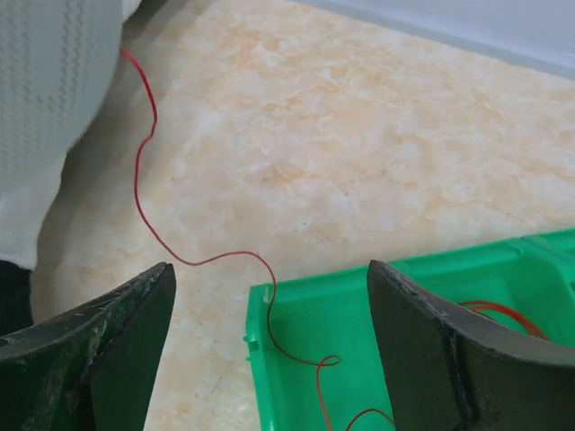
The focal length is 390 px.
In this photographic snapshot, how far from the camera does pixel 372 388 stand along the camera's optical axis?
32.7 cm

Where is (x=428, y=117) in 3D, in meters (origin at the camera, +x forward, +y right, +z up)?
(0.441, 0.159, 0.111)

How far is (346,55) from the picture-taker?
48.4cm

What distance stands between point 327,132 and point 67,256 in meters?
0.31

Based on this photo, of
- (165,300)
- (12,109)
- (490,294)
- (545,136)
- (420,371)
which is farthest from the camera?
(545,136)

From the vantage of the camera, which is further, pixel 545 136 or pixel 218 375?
pixel 545 136

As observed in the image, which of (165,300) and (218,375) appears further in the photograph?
(218,375)

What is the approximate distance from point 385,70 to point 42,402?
48.4cm

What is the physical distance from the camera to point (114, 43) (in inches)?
6.59

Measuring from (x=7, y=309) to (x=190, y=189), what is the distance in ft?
0.64

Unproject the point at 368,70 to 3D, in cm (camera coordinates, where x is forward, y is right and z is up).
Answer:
(47.2, 9.8, 17.6)

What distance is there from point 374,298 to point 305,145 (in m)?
0.31

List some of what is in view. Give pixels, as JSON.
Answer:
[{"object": "cable", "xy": [137, 171]}]

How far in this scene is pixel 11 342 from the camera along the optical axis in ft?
0.25

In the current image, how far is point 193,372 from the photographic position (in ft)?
1.12

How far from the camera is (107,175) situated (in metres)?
0.43

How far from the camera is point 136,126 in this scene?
455mm

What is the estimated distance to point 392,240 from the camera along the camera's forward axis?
383mm
